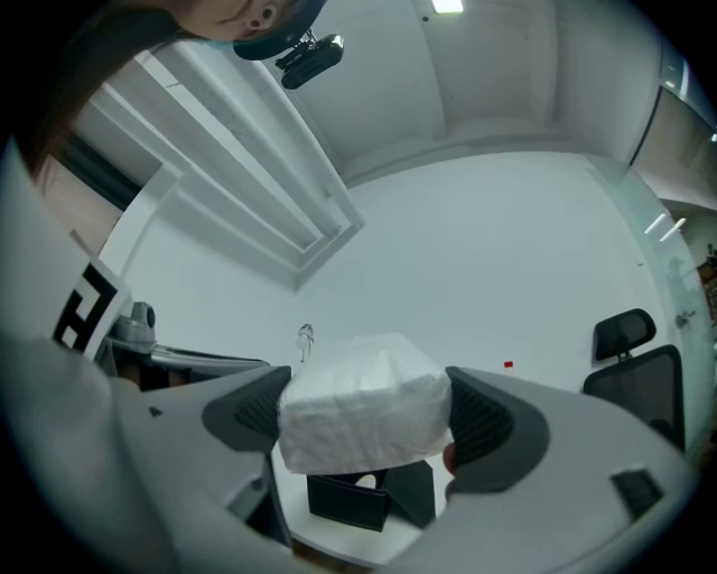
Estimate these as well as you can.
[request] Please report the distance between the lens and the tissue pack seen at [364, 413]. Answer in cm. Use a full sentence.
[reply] The camera is separated from the tissue pack seen at [364, 413] by 6.1 cm.
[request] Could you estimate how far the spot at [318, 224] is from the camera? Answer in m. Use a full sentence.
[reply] The camera is separated from the spot at [318, 224] by 1.119 m.
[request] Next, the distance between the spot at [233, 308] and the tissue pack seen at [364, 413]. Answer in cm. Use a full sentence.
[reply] The tissue pack seen at [364, 413] lies at a distance from the spot at [233, 308] of about 95.7 cm.
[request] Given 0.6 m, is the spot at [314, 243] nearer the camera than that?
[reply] nope
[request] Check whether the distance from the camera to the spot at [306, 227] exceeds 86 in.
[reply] nope
